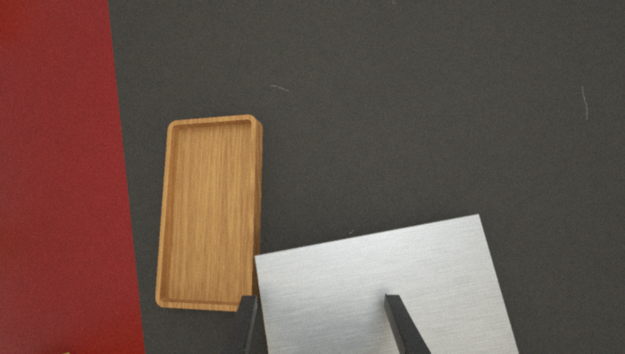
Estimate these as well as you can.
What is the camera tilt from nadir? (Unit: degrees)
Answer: roughly 15°
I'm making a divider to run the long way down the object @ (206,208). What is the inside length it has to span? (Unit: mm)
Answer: roughly 123 mm
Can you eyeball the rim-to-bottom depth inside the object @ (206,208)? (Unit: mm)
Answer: roughly 9 mm
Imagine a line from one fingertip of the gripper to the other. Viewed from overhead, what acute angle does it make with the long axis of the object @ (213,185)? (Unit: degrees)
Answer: roughly 90°
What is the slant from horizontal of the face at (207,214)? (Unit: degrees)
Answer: roughly 0°
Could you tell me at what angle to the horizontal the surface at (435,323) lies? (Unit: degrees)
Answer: roughly 10°
